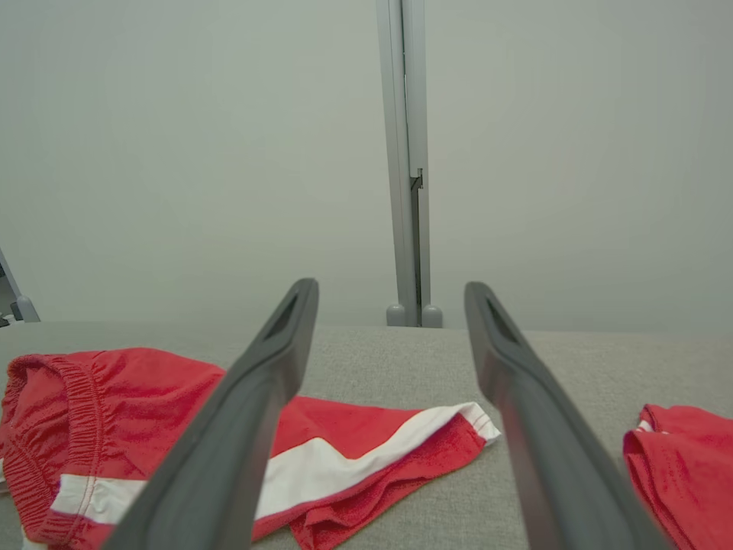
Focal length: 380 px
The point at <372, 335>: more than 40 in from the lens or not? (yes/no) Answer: No
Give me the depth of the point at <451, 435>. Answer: 0.250 m
